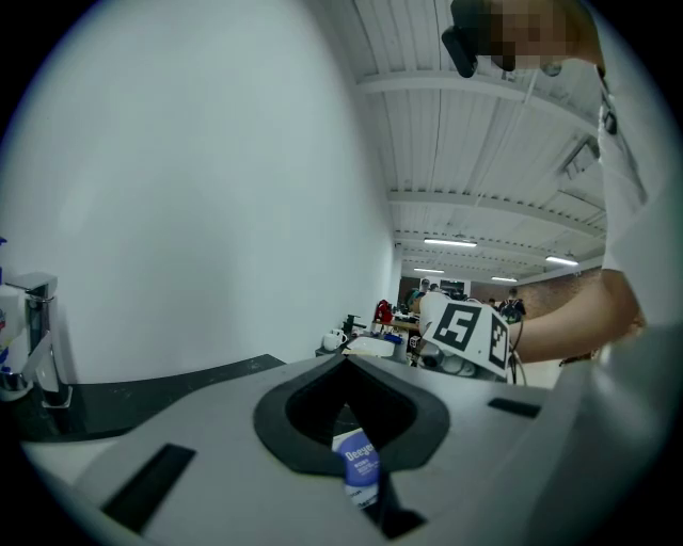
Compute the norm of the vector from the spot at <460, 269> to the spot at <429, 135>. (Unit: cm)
The distance is about 466.3 cm.
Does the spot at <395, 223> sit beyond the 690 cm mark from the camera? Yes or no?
no
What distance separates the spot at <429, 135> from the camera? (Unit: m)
It's roughly 1.418 m from the lens.
